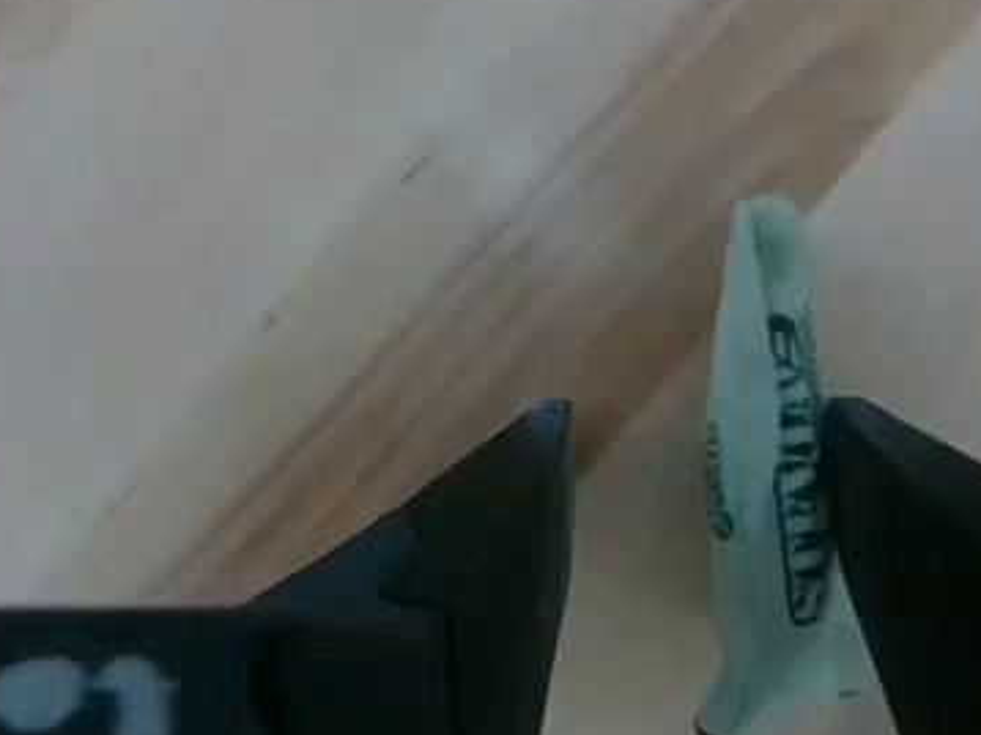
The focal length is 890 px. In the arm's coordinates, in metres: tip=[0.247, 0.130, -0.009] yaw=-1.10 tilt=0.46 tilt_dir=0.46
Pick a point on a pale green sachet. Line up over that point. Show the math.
Pale green sachet: at (779, 601)
Spot straight below the gripper: (707, 440)
Error right in the image ≈ 0.007 m
Error up in the image ≈ -0.017 m
Image right, in the arm's axes = (cos(yaw), sin(yaw)) = (cos(-1.10), sin(-1.10)) = (0.454, -0.891)
Image up, in the arm's axes = (-sin(yaw), cos(yaw)) = (0.891, 0.454)
Move = error right · image right + error up · image up = 0.007 · (0.454, -0.891) + (-0.017) · (0.891, 0.454) = (-0.012, -0.014) m
Target = tip + move = (0.247, 0.130) + (-0.012, -0.014) = (0.235, 0.116) m
Length of the move = √((-0.012)² + (-0.014)²) = 0.018 m
Lined up before moving (within 0.02 m)? 0.018 < 0.02, so yes
